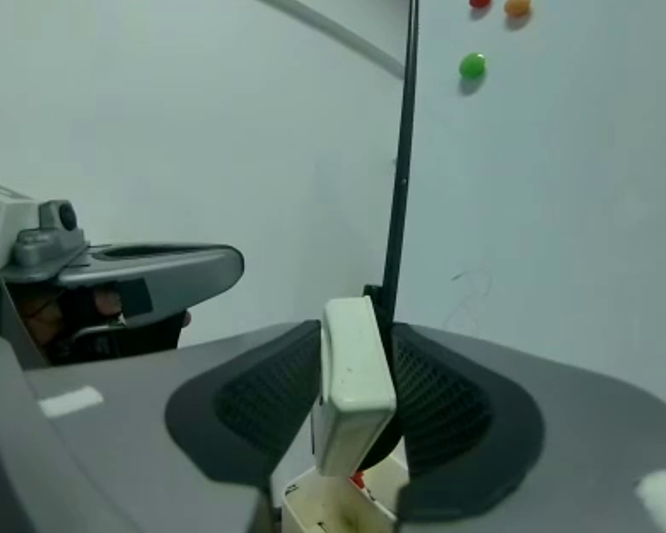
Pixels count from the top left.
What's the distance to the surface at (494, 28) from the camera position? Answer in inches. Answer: About 6 inches.
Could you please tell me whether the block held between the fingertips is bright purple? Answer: No, it is cream or off-white.
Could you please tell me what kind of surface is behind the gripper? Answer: It is a smooth, pale, whitish surface that looks like a whiteboard or wall.
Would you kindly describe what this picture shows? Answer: A gripper with black ridged fingertips holds a cream rectangular block above an open cream container, with a pale surface behind it, a few colourful round objects at the top right and another grey gripper-like device at the left.
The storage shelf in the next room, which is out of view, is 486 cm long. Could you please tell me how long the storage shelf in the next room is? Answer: The storage shelf in the next room is 486 cm long.
